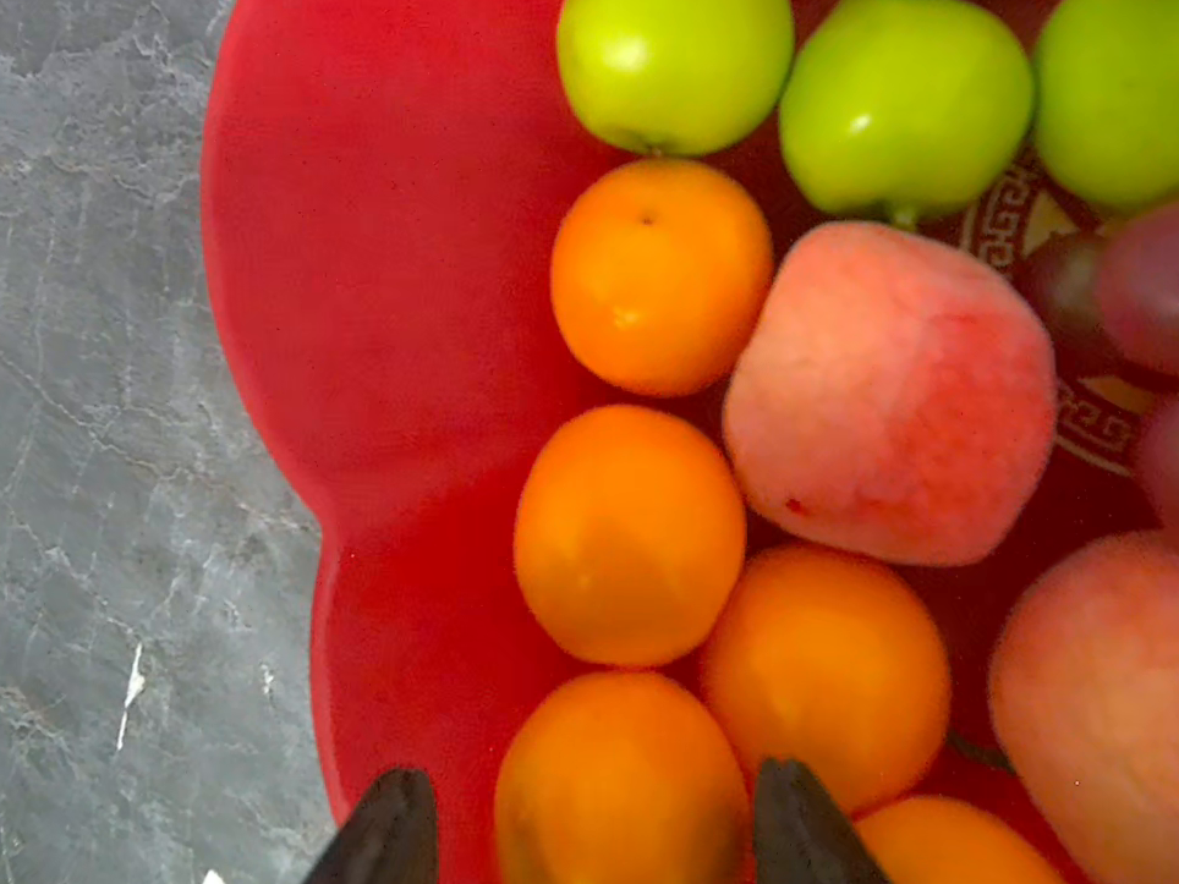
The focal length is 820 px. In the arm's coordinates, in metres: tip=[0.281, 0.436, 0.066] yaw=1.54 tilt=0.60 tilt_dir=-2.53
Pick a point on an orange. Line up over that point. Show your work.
Orange: at (617, 877)
Where the gripper would land: (580, 803)
Offset right in the picture ≈ 0.005 m
Offset up in the picture ≈ -0.007 m
Picture right, in the arm's axes = (cos(yaw), sin(yaw)) = (cos(1.54), sin(1.54)) = (0.031, 1.000)
Picture up, in the arm's axes = (-sin(yaw), cos(yaw)) = (-1.000, 0.031)
Move = offset right × picture right + offset up × picture up = 0.005 × (0.031, 1.000) + (-0.007) × (-1.000, 0.031) = (0.007, 0.005) m
Goal = tip + move = (0.281, 0.436) + (0.007, 0.005) = (0.288, 0.441) m
Distance to move = √(0.007² + 0.005²) = 0.009 m
Lined up already (within 0.02 m)? 0.009 < 0.02, so yes
